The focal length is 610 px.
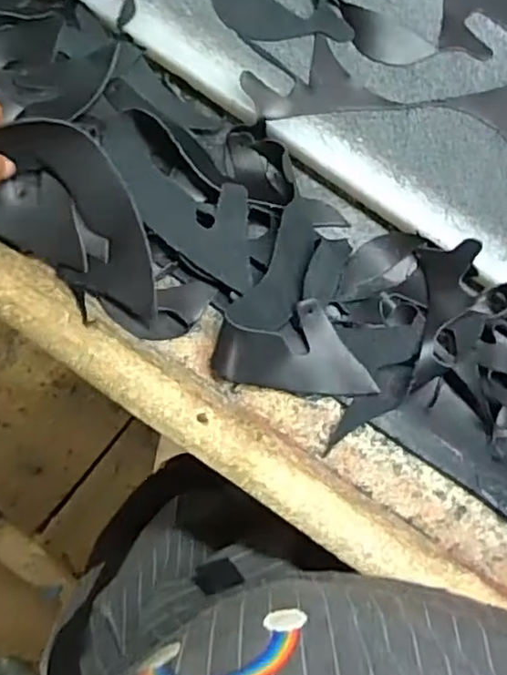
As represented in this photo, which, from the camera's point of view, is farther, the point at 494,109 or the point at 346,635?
the point at 494,109

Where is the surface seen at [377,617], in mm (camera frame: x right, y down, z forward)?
(54, 113, 272)

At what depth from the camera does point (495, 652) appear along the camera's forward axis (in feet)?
0.867

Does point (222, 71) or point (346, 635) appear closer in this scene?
point (346, 635)

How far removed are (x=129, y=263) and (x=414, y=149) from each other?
0.241m

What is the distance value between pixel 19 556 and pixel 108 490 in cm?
27.1

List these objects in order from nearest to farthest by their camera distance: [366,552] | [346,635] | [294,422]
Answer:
[346,635] < [366,552] < [294,422]

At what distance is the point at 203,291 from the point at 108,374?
0.312 feet

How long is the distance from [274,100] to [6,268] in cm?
23.3

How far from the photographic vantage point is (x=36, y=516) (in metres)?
1.360

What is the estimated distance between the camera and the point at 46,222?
1.585ft

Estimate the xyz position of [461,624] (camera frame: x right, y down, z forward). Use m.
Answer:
(0.092, 0.121, 0.277)

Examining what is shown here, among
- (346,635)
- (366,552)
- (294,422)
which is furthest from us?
(294,422)

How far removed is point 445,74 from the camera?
18.09 inches

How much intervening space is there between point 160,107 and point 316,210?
160 mm

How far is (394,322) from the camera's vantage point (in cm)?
47.2

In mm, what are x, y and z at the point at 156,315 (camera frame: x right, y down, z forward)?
(-69, -21, 468)

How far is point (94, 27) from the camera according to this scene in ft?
1.667

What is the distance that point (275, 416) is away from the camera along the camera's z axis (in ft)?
1.571

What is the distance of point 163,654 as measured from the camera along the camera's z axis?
0.876ft

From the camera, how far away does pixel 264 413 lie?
482 millimetres

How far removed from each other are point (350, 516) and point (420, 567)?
58mm
